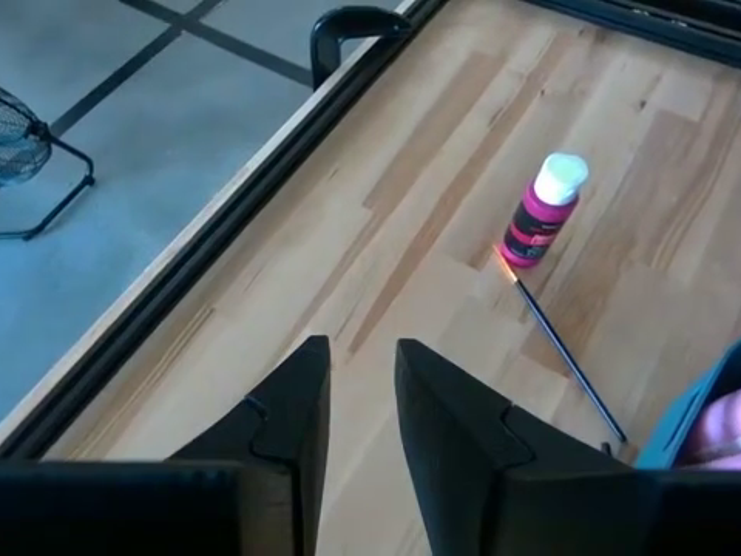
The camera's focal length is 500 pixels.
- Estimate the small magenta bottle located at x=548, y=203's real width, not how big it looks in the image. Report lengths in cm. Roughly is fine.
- about 3 cm
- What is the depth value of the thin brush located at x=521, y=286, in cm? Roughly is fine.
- about 38 cm
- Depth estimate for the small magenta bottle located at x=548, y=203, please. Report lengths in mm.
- about 322 mm
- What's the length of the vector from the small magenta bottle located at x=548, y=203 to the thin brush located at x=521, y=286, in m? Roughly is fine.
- about 0.08 m
